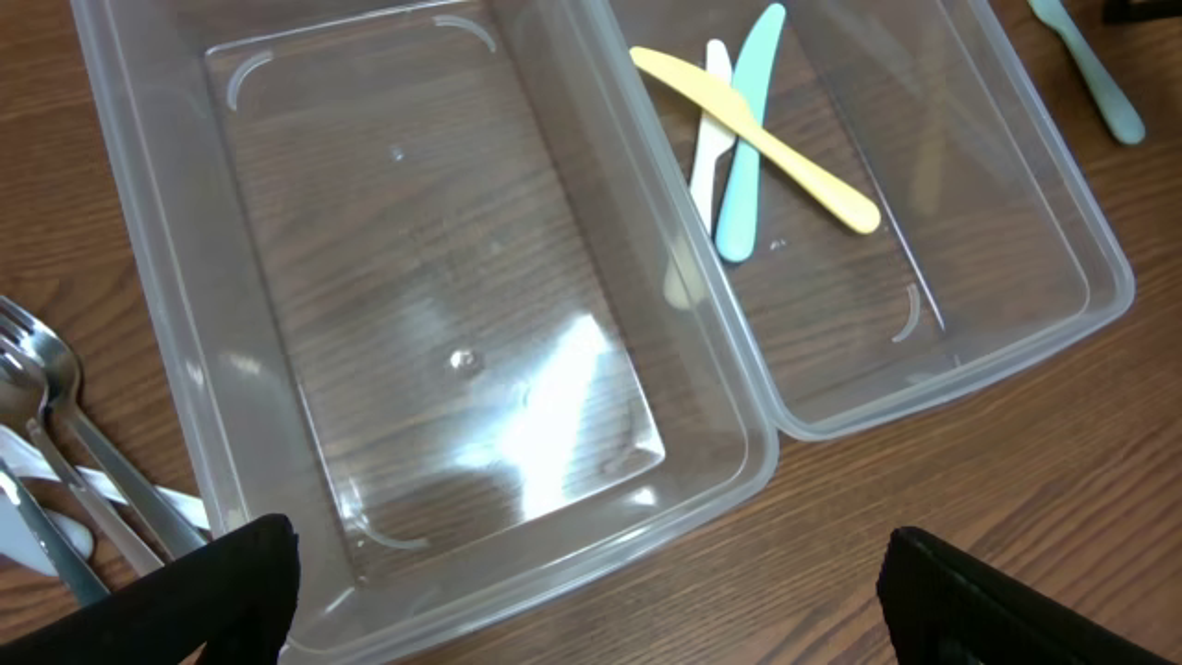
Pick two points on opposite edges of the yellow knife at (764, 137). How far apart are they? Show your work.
Real size ≈ 16.9 cm
Edges: (646, 48), (879, 224)
Size in pixels = sqrt((879 - 646)^2 + (224 - 48)^2) = 292 px
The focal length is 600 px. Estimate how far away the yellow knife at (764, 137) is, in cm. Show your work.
Depth = focal length * real size / size in pixels = 600 * 16.9 / 292 = 34.7 cm
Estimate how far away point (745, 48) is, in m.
0.366
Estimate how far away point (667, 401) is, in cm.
30.7
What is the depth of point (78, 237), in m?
0.288
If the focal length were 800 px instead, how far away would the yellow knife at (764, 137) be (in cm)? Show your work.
Depth = focal length * real size / size in pixels = 800 * 16.9 / 292 = 46.3 cm
